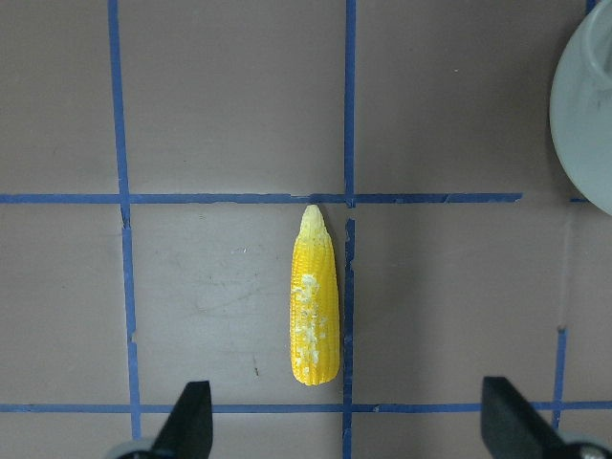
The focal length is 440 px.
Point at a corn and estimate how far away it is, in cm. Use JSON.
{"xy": [313, 316], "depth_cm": 44.3}
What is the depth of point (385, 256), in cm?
48.2
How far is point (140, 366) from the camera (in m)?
0.49
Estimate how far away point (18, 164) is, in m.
0.46
